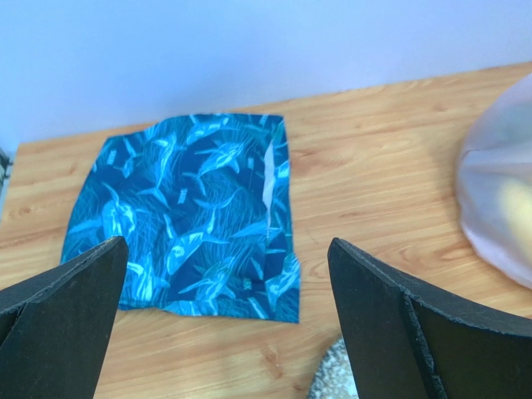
Straight-line distance, gripper fingertips to the plastic bag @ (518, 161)? Use a full sentence.
The separation between the fingertips and the plastic bag measures 0.411 m.
